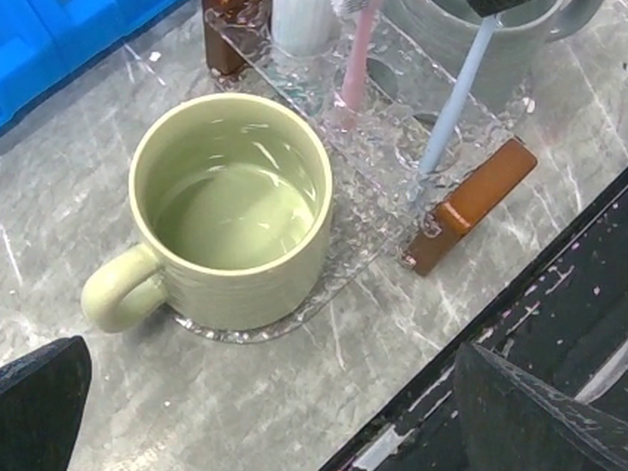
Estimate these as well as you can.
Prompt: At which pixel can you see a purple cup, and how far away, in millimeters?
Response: Not in frame

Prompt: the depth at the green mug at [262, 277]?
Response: ~281 millimetres

